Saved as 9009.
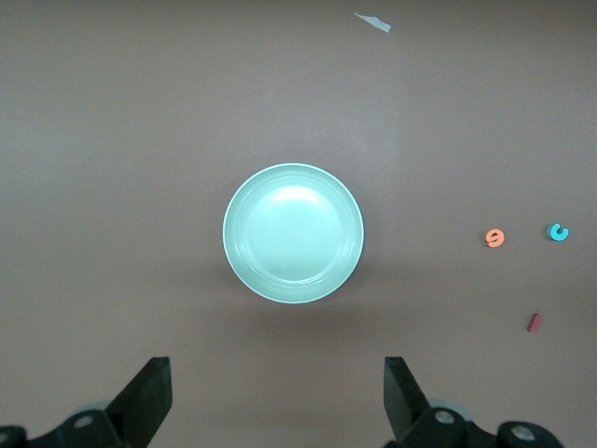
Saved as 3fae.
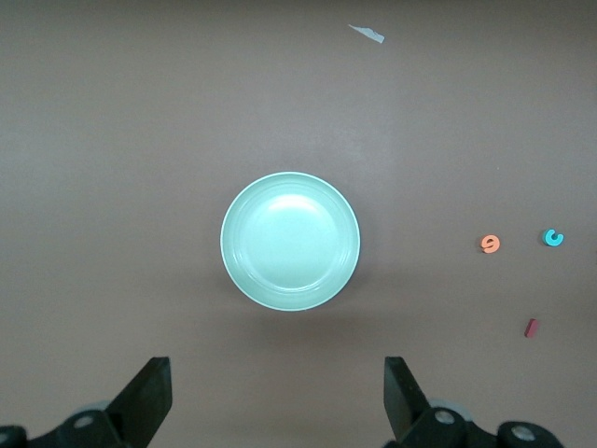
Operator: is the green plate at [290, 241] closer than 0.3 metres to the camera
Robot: no
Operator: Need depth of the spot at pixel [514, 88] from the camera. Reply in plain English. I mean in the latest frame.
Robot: Estimated at 0.51 metres.
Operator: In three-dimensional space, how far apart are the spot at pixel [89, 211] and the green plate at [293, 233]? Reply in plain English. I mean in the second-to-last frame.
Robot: I'd say 0.31 metres.
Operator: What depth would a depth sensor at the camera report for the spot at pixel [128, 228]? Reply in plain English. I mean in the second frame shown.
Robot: 0.55 metres.
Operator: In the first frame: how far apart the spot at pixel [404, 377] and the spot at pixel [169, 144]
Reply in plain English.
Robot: Looks like 0.49 metres.
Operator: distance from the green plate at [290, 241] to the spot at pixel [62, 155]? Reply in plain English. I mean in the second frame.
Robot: Just about 0.37 metres.
